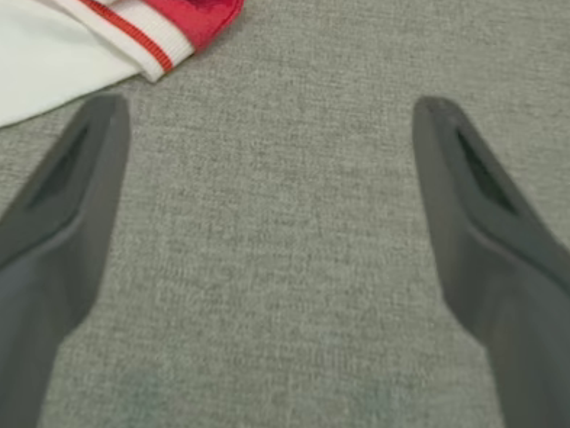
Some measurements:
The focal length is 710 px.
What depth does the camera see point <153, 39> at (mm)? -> 191
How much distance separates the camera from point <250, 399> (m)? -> 0.155
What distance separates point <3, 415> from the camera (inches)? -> 2.8
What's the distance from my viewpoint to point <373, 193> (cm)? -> 18.4
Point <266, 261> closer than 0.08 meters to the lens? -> No.
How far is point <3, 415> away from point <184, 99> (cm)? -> 13.0
